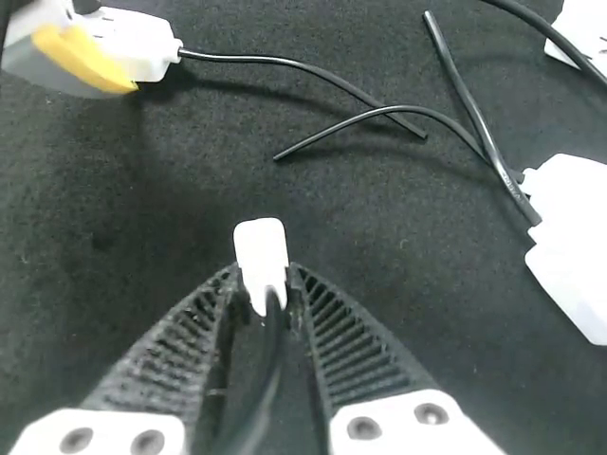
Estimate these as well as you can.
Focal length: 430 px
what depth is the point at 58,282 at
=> 19.3 cm
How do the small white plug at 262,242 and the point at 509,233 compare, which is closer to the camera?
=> the small white plug at 262,242
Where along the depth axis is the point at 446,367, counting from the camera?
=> 17.8 cm
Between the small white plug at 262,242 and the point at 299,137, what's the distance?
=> 9.9 cm
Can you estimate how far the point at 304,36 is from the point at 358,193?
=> 9.5 cm
